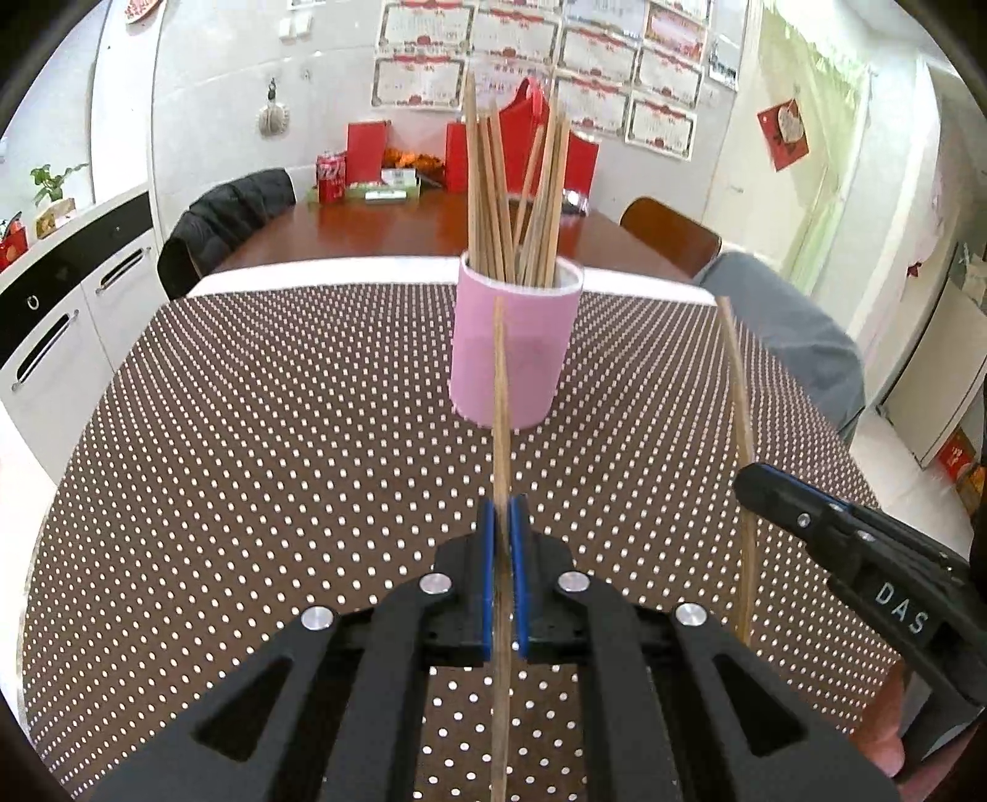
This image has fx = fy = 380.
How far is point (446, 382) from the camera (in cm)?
30.0
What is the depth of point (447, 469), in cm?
23.8
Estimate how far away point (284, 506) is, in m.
0.20
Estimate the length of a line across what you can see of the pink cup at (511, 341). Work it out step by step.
True size: about 7.5 cm
Opposite edges: (453, 336), (567, 346)
Size in pixels = sqrt((567 - 453)^2 + (346 - 336)^2) = 114 px
